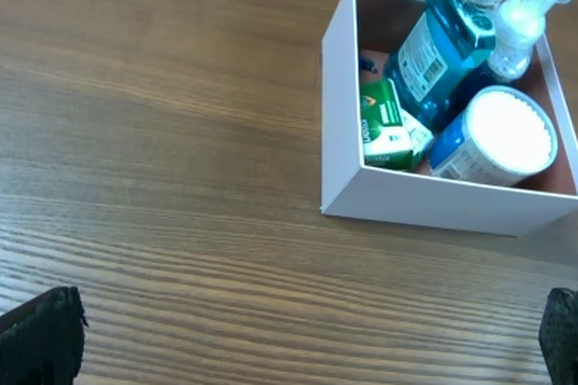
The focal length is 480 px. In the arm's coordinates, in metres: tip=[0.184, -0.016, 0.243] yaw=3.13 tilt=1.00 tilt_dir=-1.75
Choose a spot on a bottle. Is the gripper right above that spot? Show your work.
Bottle: pixel (447, 47)
Going straight down, the gripper lands at: (207, 384)
Offset right in the image: about 0.149 m
Offset up in the image: about 0.235 m
Image right, in the arm's axes = (cos(yaw), sin(yaw)) = (cos(3.13), sin(3.13)) = (-1.000, 0.012)
Image up, in the arm's axes = (-sin(yaw), cos(yaw)) = (-0.012, -1.000)
Move = offset right * image right + offset up * image up = 0.149 * (-1.000, 0.012) + 0.235 * (-0.012, -1.000) = (-0.152, -0.233) m
New position = tip + move = (0.184, -0.016) + (-0.152, -0.233) = (0.032, -0.249) m
Length of the move = sqrt((-0.152)^2 + (-0.233)^2) = 0.278 m
Lined up (within 0.02 m)? 0.278 >= 0.02, so no
